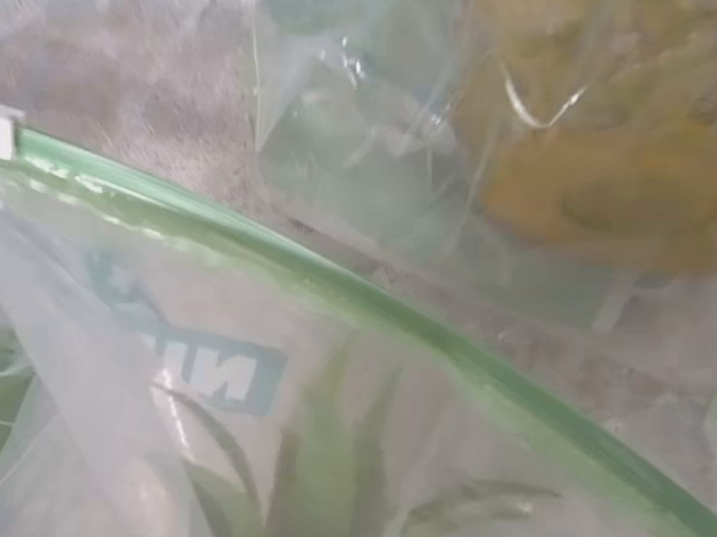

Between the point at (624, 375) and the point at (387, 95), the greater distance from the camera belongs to the point at (624, 375).
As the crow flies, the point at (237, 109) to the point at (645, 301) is 16.2 centimeters.
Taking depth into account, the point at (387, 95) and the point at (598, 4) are 4.7 centimeters apart.
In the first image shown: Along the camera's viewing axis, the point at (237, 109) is 27.6 centimeters out.
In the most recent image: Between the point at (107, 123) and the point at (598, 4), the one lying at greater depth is the point at (107, 123).
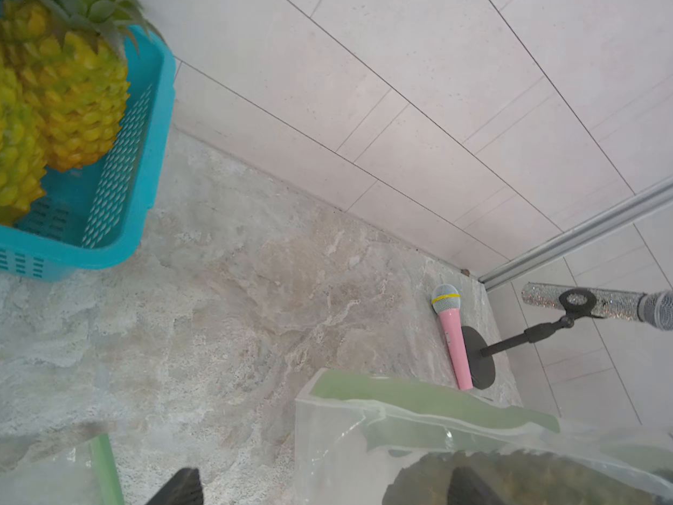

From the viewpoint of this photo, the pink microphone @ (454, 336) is 63.3 centimeters away.
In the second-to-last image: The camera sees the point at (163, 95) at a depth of 28.1 centimeters.
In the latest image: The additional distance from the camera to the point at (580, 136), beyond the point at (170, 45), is 16.1 centimeters.
